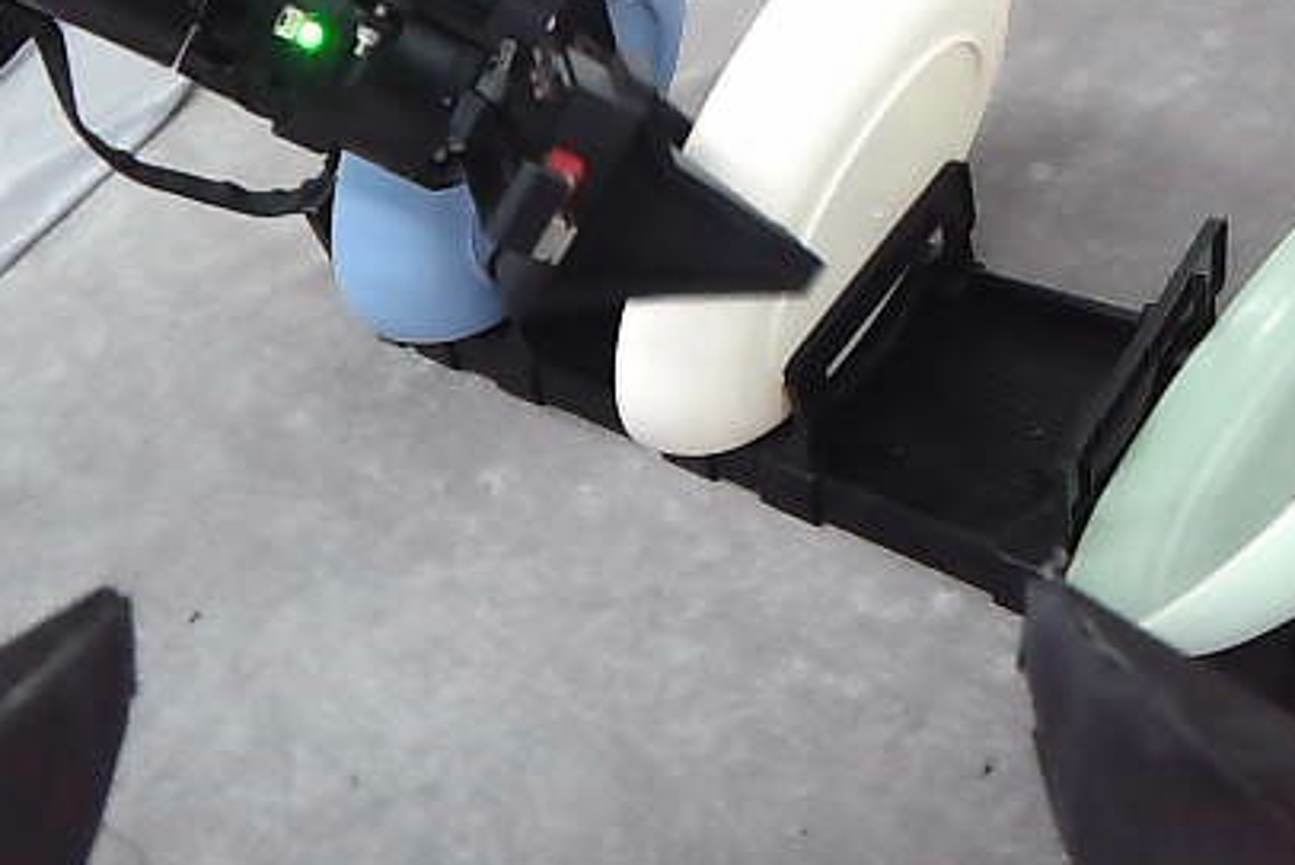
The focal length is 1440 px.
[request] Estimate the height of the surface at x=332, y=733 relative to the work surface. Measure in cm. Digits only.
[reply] 0.0
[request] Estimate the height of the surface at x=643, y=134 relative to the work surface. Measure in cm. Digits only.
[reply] 19.1
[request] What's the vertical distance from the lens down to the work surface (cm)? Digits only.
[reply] 41.0
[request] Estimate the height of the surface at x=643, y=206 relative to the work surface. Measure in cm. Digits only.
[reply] 17.0
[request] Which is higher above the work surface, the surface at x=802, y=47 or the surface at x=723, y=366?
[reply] surface at x=802, y=47
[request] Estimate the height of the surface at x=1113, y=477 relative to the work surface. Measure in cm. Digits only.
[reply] 2.7
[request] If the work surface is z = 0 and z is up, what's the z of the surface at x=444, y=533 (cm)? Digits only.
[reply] 0.0
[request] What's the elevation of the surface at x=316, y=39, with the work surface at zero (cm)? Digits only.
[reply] 23.8
